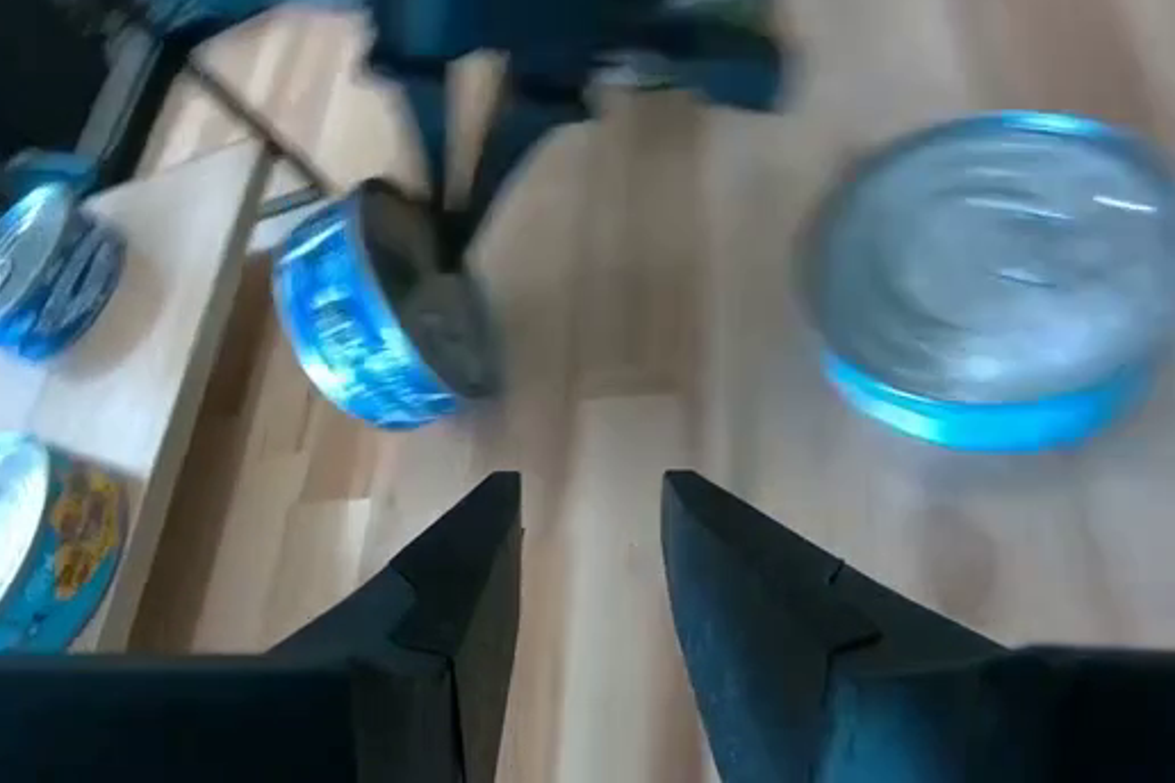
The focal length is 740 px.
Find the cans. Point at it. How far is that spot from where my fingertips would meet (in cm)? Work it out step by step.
Where the fingertips would meet: at (601, 509), depth ≈ 11.0 cm
Cans: at (1007, 272), depth ≈ 17.8 cm
Forward = object depth - fingertip depth = 17.8 - 11.0 = 6.8 cm
Right of the fingertips ≈ 10.5 cm
Down from the fingertips ≈ -4.5 cm
Distance = √(forward² + right² + down²) = √(6.8² + 10.5² + (-4.5)²) = 13.3 cm
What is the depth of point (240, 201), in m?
0.341
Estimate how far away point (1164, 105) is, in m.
0.205
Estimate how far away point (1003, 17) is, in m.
0.242
